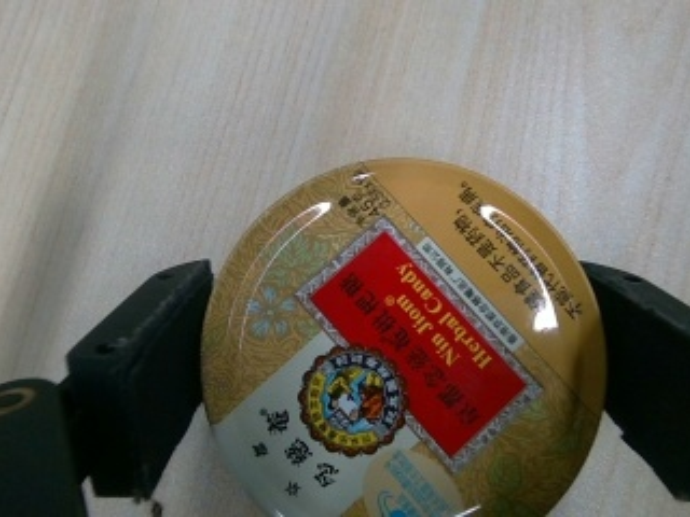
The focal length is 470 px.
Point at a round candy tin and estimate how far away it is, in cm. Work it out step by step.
Location: (404, 360)
Edges: (203, 338), (602, 338)
Apparent size = 602 - 203 = 399 px
Physical size: about 6.2 cm
Depth = focal length * physical size / apparent size = 470 * 6.2 / 399 = 7.3 cm
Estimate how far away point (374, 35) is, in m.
0.114
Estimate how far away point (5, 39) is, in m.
0.114
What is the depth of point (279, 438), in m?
0.079
